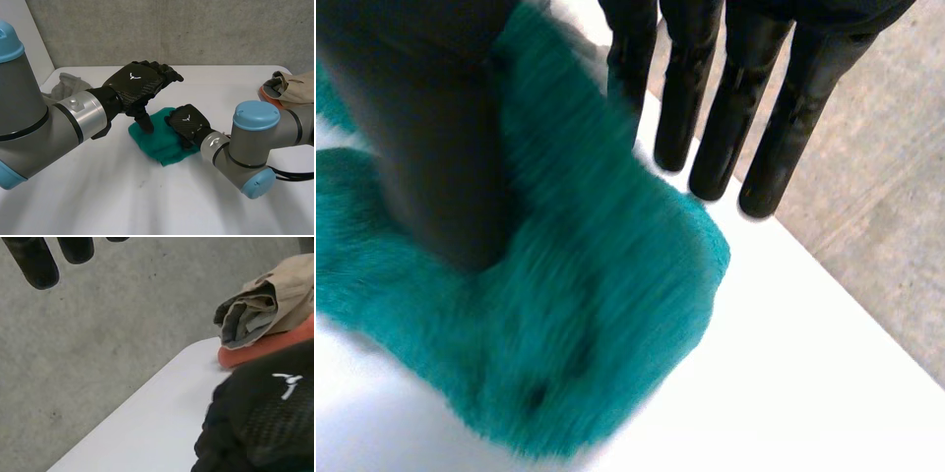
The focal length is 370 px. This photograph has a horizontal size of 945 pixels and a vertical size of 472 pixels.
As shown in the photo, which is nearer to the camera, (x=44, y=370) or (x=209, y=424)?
(x=209, y=424)

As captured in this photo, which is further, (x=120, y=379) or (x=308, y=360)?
(x=120, y=379)

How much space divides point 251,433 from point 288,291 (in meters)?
0.405

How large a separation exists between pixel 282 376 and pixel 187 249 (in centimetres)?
92.6

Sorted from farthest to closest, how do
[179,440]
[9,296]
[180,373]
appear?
1. [180,373]
2. [9,296]
3. [179,440]

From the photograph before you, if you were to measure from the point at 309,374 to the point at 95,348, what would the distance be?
2.151ft

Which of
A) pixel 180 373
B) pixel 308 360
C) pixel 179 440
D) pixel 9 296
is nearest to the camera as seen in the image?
pixel 308 360

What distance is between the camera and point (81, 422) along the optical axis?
77.7 centimetres

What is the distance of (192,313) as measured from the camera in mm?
1064

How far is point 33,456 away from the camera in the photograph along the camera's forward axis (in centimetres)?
69.9

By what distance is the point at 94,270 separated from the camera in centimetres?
85.1

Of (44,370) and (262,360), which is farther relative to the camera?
(44,370)

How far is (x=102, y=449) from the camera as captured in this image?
0.663 metres

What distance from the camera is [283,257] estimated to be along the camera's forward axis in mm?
1516

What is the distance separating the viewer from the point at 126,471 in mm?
546

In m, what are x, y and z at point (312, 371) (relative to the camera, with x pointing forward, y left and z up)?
(0.210, -0.091, -0.010)

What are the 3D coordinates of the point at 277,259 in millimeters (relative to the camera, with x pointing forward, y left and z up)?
(1473, -487, 386)

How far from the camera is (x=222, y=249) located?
47.73 inches

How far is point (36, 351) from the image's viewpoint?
73.3cm

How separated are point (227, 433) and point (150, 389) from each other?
2.062ft

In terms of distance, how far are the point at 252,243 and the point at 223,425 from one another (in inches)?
49.47

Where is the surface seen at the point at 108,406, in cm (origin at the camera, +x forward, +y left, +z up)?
(82.6, 10.6, -11.5)

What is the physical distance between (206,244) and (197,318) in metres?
0.251
